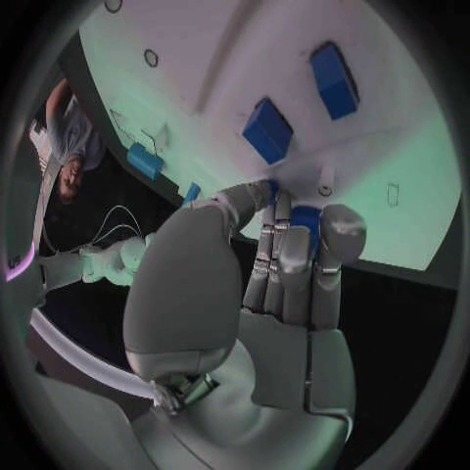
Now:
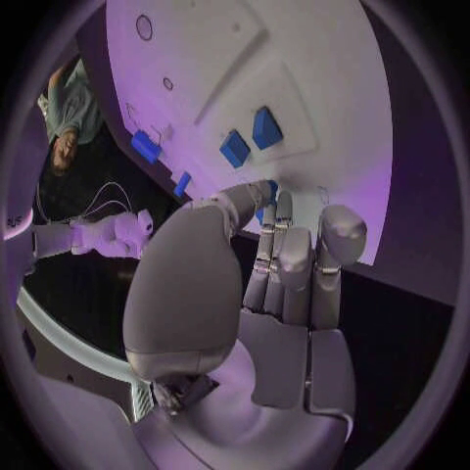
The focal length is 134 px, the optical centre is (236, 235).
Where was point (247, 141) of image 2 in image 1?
[287, 115]
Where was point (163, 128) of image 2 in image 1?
[155, 130]
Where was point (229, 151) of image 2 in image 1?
[261, 132]
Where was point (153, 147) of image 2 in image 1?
[151, 158]
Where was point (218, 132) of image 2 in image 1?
[236, 113]
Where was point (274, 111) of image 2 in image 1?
[343, 53]
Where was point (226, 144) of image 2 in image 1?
[256, 119]
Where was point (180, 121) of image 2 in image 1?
[177, 114]
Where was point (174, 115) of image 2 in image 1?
[168, 107]
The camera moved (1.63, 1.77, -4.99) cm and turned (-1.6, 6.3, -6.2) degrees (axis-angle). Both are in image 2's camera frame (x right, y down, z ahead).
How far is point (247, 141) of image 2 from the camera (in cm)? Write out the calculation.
Same point in image 1: (287, 115)
Lens distortion: too large to triangulate
Estimated depth ≈ 10.9 cm
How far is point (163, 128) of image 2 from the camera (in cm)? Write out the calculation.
Same point in image 1: (155, 130)
Lens distortion: too large to triangulate
Estimated depth ≈ 14.9 cm
